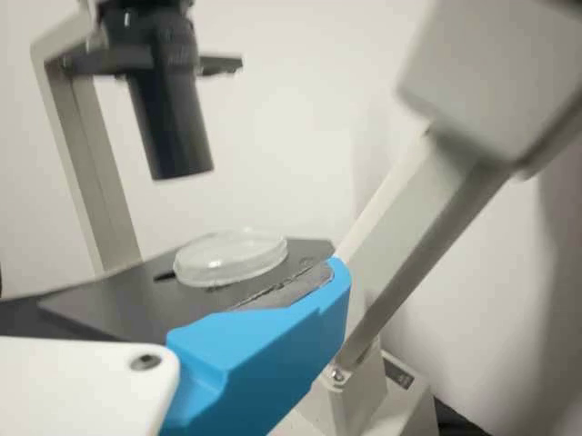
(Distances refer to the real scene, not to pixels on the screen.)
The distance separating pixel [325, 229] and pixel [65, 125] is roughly 11.7 in.
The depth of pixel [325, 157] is 18.6 in.
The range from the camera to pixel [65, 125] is 14.8 in.
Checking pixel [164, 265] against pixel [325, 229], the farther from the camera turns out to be pixel [325, 229].
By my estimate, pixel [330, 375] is 8.8 in from the camera.
